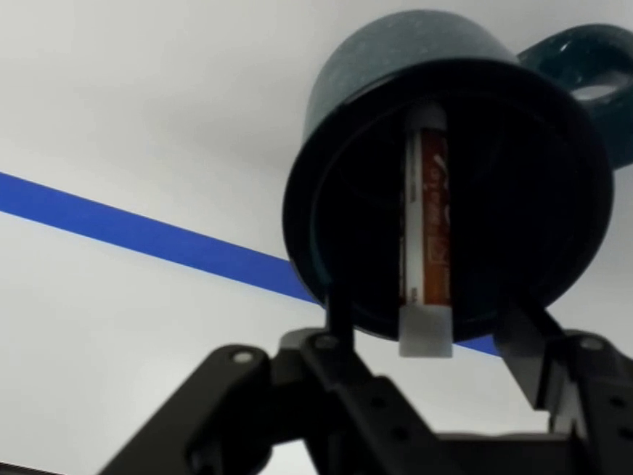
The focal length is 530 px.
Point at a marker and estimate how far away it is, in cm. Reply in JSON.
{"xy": [425, 219], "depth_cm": 18.7}
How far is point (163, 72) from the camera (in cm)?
22.7
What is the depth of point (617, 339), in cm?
31.5
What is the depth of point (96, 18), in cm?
21.5
